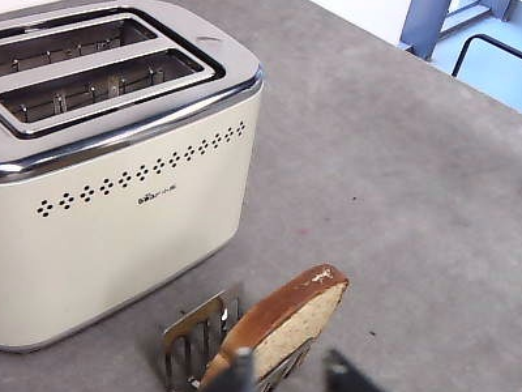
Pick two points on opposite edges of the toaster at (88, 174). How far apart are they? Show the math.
Real span ≈ 22.3 cm
Edge pixels: (40, 13), (127, 302)
Span in the image = √((127 - 40)² + (302 - 13)²) = 302 px
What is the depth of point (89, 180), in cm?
35.8
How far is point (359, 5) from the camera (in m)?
1.520
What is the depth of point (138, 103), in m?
0.384
